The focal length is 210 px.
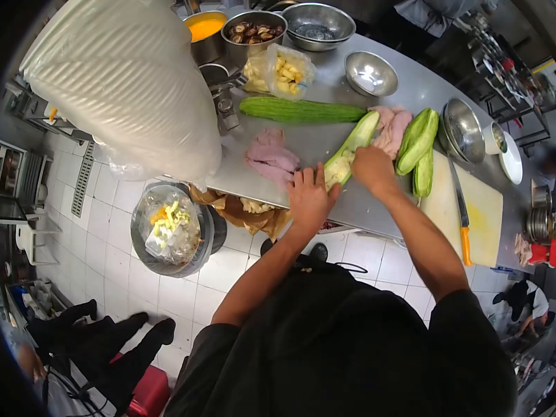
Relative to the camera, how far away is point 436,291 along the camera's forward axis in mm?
259

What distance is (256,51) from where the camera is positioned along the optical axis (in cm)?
45.4

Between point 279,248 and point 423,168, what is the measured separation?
44.7 centimetres

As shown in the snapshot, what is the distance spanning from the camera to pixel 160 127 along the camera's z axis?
0.205 m

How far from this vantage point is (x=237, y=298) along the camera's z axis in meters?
0.330

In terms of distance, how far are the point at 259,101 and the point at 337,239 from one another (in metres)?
1.093

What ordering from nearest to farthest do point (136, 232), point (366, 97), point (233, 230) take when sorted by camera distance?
point (366, 97) < point (136, 232) < point (233, 230)

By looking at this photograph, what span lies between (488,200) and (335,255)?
39.61 inches

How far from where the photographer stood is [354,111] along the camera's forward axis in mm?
508

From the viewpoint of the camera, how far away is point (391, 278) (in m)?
1.317

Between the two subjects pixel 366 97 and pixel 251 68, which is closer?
pixel 251 68

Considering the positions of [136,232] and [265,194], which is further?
[136,232]

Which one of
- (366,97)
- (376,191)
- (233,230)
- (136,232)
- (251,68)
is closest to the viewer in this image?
(376,191)

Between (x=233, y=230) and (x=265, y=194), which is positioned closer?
(x=265, y=194)

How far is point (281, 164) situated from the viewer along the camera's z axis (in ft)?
1.522

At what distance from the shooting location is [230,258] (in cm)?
131.5

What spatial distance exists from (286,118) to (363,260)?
1168 millimetres

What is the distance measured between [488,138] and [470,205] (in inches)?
14.72

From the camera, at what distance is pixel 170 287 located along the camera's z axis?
1263mm

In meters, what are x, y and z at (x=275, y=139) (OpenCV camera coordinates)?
(-0.008, -0.162, 0.485)

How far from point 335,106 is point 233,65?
329mm

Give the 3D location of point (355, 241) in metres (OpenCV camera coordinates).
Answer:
(0.509, 0.218, 1.332)

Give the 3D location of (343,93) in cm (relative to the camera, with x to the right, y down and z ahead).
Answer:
(18.4, -34.2, 54.4)
